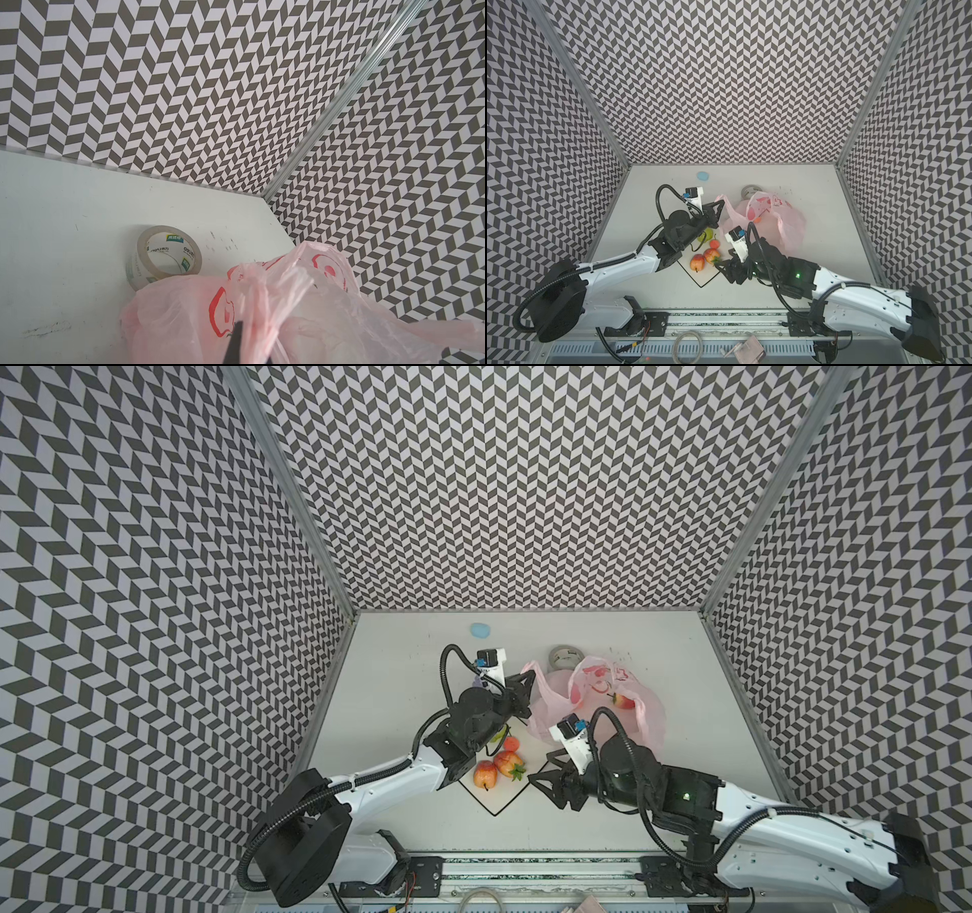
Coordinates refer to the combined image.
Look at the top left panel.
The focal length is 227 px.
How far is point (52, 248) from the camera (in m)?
0.303
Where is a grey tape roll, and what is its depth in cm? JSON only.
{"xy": [168, 258], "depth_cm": 39.2}
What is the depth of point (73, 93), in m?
0.380
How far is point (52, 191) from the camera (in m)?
0.358
